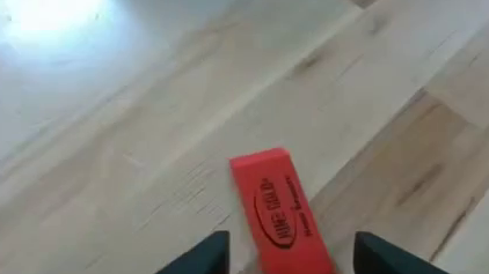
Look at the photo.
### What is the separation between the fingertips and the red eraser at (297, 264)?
1.3 centimeters

